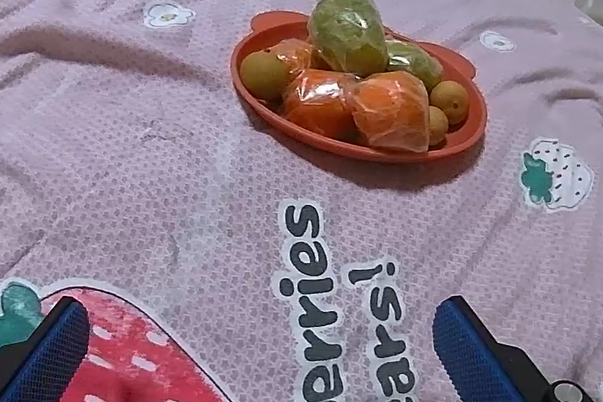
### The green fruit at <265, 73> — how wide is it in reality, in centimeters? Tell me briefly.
Measured across, the green fruit at <265, 73> comes to 2.8 cm.

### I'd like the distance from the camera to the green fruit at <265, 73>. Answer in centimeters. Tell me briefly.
The green fruit at <265, 73> sits 22.1 cm from the camera.

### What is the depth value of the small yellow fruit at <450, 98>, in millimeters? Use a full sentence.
The small yellow fruit at <450, 98> has a depth from the camera of 234 mm.

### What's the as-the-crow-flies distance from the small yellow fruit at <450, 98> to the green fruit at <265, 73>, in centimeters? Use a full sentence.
The estimated distance from the green fruit at <265, 73> to the small yellow fruit at <450, 98> is 11.2 cm.

